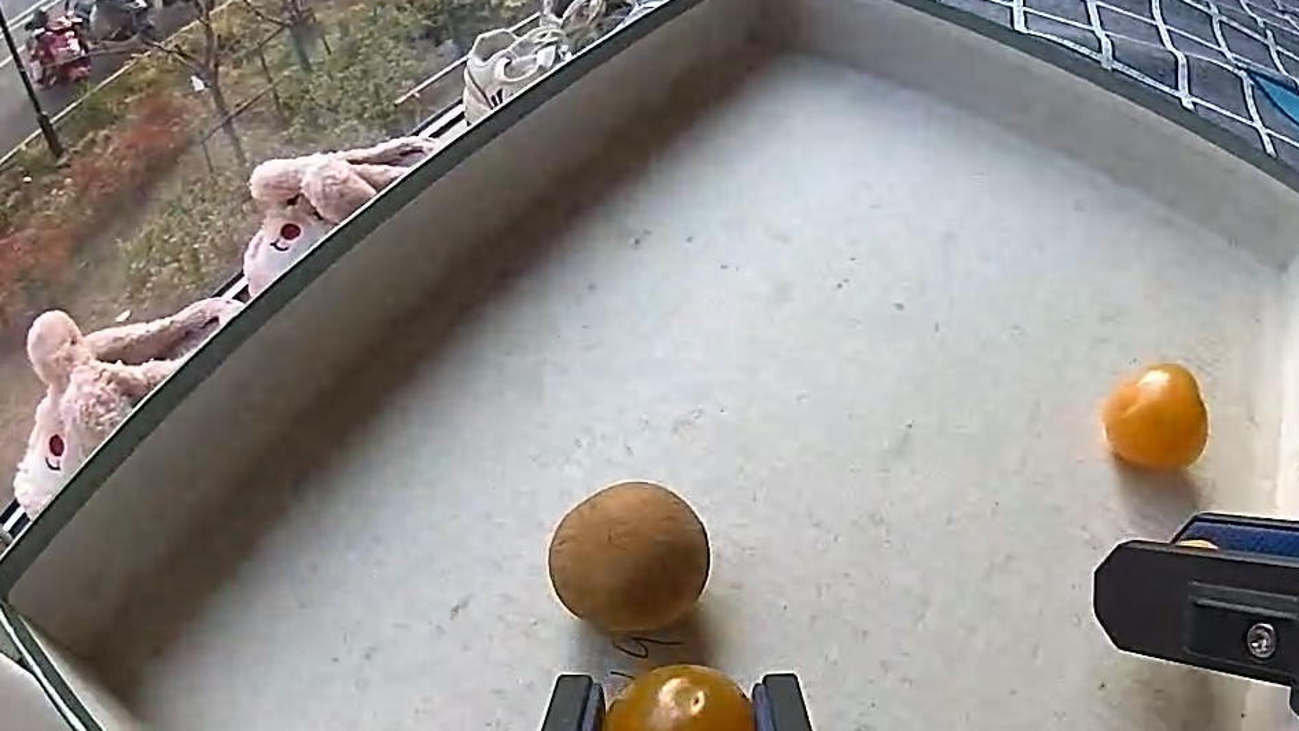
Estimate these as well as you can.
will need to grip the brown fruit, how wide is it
around 1.0in

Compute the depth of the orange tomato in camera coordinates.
around 6.1in

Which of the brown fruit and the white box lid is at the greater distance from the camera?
the white box lid

